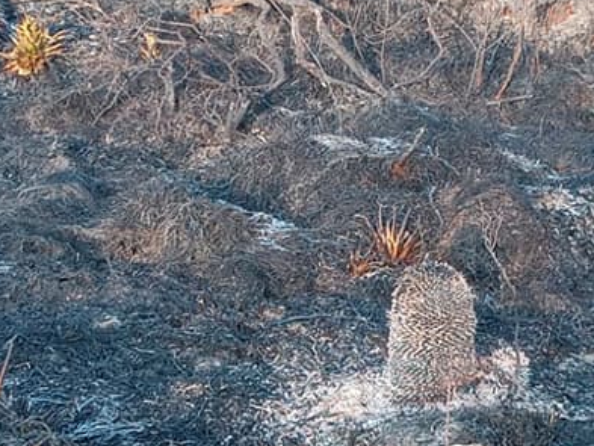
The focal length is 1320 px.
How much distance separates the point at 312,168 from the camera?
6.98m

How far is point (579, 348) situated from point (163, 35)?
13.1ft

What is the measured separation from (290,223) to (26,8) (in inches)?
126

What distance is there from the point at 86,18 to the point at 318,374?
4310mm

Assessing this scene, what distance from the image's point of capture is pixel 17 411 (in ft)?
15.9

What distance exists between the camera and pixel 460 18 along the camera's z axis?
915 centimetres

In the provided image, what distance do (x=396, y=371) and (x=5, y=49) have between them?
446 cm

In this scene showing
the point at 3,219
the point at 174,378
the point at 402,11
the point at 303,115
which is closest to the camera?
the point at 174,378

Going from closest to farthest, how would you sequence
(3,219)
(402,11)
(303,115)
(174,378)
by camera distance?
1. (174,378)
2. (3,219)
3. (303,115)
4. (402,11)

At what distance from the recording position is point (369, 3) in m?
9.17

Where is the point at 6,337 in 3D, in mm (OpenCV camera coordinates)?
(-1172, 472, 5585)

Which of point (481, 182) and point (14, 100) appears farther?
point (14, 100)

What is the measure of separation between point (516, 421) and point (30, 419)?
1.68 metres

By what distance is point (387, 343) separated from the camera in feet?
17.7

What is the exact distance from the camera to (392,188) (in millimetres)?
6753

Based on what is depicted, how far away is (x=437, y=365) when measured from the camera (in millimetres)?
5011

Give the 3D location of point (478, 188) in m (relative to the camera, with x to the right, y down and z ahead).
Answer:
(0.91, -0.18, 6.63)

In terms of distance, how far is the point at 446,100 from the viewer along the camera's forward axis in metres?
8.16

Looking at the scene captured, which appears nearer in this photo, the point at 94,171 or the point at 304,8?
the point at 94,171

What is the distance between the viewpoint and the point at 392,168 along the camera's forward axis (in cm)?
687

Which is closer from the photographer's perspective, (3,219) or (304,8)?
(3,219)

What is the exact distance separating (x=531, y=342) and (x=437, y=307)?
0.76m

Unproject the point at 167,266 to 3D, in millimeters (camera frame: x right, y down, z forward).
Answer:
(-585, 202, 6174)
